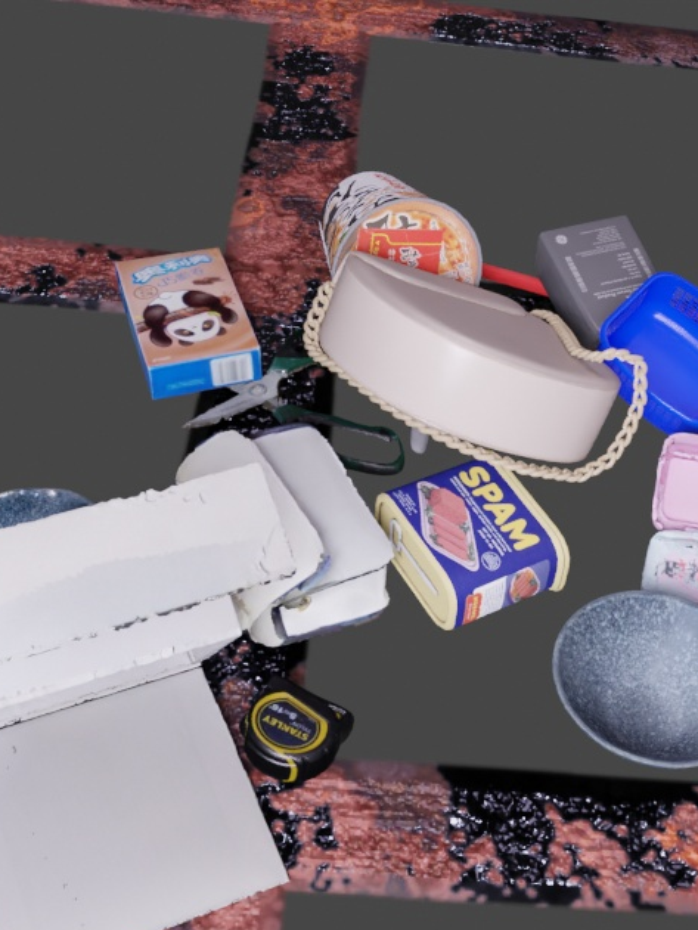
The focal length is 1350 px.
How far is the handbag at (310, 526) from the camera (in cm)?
91.2
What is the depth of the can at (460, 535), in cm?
94.8
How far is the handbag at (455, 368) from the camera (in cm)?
98.8
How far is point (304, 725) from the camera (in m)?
0.821
